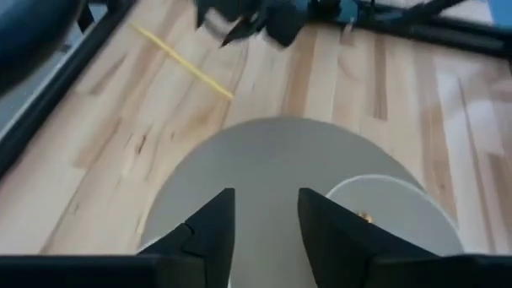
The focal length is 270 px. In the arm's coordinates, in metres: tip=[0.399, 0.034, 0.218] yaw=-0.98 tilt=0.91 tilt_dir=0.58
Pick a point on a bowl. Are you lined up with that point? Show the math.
Bowl: pixel (394, 210)
Where the gripper would land if it went straight down: (251, 282)
Gap right in the image ≈ 0.160 m
Gap up in the image ≈ 0.068 m
Image right, in the arm's axes = (cos(yaw), sin(yaw)) = (cos(-0.98), sin(-0.98)) = (0.557, -0.830)
Image up, in the arm's axes = (-sin(yaw), cos(yaw)) = (0.830, 0.557)
Move = gap right × image right + gap up × image up = 0.160 × (0.557, -0.830) + 0.068 × (0.830, 0.557) = (0.146, -0.095) m
Target = tip + move = (0.399, 0.034) + (0.146, -0.095) = (0.545, -0.061) m
Length of the move = √(0.146² + (-0.095)²) = 0.174 m
Lined up (within 0.02 m)? 0.174 ≥ 0.02, so no
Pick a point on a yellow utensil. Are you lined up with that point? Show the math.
Yellow utensil: pixel (181, 60)
Where the gripper would land if it went straight down: (251, 282)
Gap right in the image ≈ -0.116 m
Gap up in the image ≈ 0.343 m
Image right, in the arm's axes = (cos(yaw), sin(yaw)) = (cos(-0.98), sin(-0.98)) = (0.557, -0.830)
Image up, in the arm's axes = (-sin(yaw), cos(yaw)) = (0.830, 0.557)
Move = gap right × image right + gap up × image up = -0.116 × (0.557, -0.830) + 0.343 × (0.830, 0.557) = (0.220, 0.287) m
Target = tip + move = (0.399, 0.034) + (0.220, 0.287) = (0.619, 0.321) m
Length of the move = √(0.220² + 0.287²) = 0.362 m
Lined up (within 0.02 m)? 0.362 ≥ 0.02, so no
